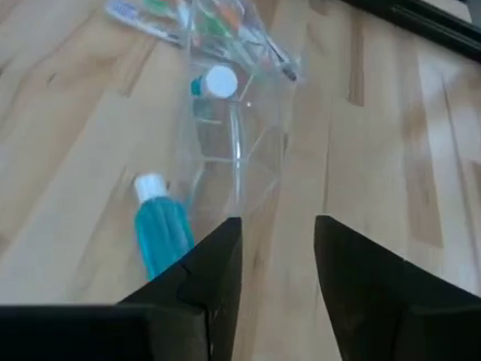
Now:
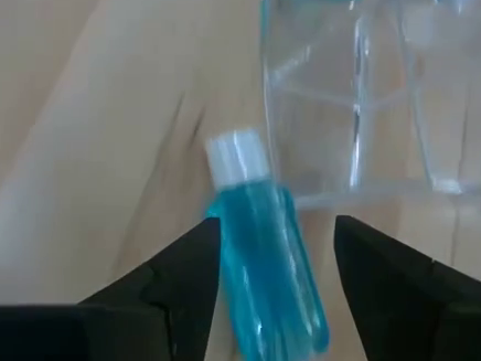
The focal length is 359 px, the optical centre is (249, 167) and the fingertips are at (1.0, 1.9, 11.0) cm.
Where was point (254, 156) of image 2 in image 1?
[158, 185]
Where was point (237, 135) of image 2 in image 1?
[150, 176]
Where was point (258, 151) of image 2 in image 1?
[160, 183]
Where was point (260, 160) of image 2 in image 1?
[162, 187]
